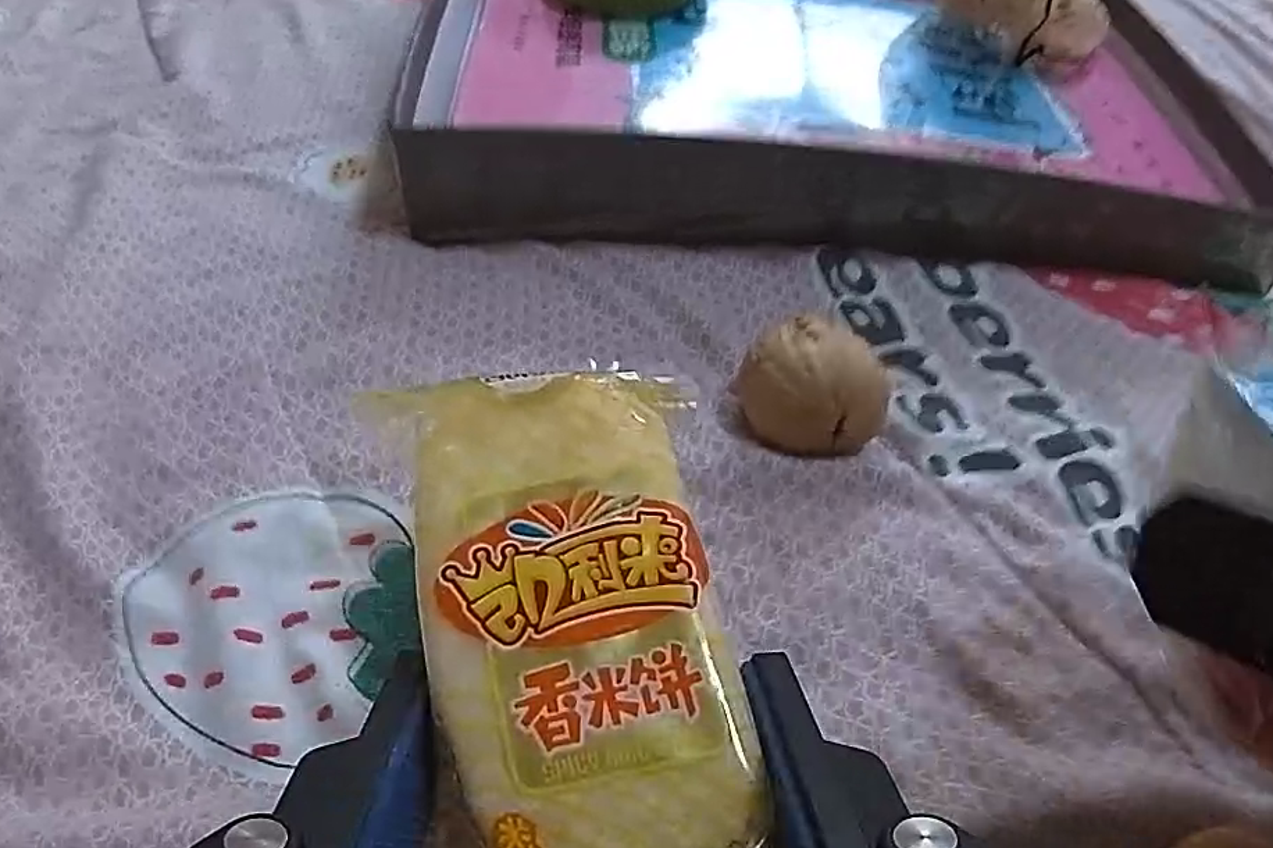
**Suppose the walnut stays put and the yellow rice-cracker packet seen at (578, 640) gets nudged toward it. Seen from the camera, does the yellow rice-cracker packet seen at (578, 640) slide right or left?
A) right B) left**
A)

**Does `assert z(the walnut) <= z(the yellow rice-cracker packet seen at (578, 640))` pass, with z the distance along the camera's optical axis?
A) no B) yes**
A)

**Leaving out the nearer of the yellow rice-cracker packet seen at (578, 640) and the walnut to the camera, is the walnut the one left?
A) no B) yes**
B)

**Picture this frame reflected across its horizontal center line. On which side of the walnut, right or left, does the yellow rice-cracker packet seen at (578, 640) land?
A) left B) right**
A)

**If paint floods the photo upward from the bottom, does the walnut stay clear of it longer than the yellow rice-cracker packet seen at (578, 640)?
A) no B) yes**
B)

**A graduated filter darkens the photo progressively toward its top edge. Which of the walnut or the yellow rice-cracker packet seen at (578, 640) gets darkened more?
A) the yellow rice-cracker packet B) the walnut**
B)

